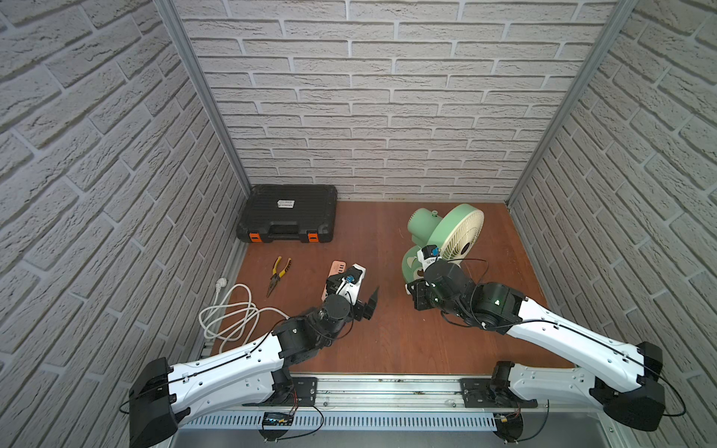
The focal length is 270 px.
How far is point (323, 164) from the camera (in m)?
1.112
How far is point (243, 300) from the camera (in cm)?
93.2
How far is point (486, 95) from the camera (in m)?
0.901
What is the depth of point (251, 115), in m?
0.959
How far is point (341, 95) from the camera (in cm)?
89.9
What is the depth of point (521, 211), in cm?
119.8
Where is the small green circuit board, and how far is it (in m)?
(269, 417), 0.732 m
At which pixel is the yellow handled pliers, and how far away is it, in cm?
(275, 277), 97.5 cm
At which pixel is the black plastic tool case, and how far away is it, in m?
(288, 212), 1.095 m
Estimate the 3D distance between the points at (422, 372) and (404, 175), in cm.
74.5
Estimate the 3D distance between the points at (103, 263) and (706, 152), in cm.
123.0
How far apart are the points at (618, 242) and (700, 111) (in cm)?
32.9
